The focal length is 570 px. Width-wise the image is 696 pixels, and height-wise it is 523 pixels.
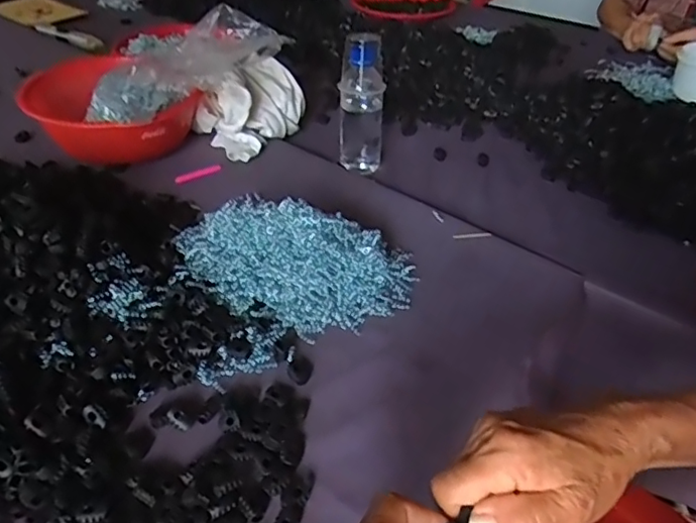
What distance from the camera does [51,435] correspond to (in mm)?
430

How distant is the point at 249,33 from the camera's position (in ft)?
2.611

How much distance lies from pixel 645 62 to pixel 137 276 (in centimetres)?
116.2

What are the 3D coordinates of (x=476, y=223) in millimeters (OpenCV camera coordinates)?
(162, -48, 724)

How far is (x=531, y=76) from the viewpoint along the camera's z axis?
1184mm

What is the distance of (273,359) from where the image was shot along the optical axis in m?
0.526

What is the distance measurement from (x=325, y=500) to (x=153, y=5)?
1.426 meters

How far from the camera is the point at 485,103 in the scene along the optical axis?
1.001m

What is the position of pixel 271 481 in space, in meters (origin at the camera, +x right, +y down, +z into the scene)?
(-0.057, 0.165, 0.433)

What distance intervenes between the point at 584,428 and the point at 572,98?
79.4 cm

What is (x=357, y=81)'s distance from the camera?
0.766m

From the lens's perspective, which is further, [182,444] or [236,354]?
[236,354]

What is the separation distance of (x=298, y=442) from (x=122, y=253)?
246 millimetres

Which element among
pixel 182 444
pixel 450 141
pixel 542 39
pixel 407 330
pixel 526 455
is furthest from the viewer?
pixel 542 39

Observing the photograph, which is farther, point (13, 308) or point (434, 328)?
point (434, 328)

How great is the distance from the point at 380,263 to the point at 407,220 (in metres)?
0.129

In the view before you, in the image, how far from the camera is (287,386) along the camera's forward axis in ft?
1.666

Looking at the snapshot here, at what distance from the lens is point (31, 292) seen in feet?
1.608

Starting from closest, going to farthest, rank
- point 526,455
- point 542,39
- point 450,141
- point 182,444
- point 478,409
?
point 526,455 → point 182,444 → point 478,409 → point 450,141 → point 542,39

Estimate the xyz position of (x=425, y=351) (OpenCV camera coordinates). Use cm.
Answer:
(7.3, 8.5, 54.2)

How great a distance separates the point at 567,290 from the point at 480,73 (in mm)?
571

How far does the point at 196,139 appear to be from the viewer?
86.2 cm

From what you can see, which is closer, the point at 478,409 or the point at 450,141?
the point at 478,409
